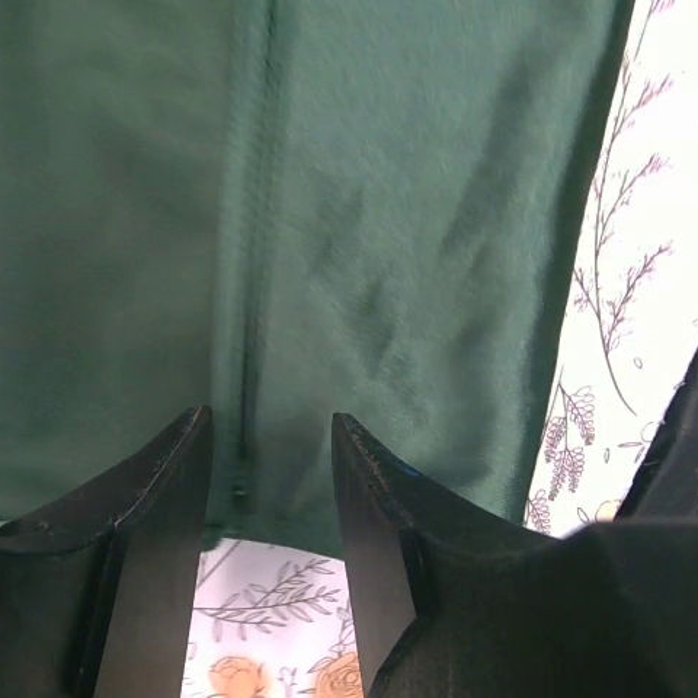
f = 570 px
- Does the cloth at 669,195 have to be shifted right or left in the frame to come in line with the gripper?
= left
- If the gripper were moved 7.7 cm forward, would its fingertips pass beyond the cloth at 669,195? Yes or no?
= yes
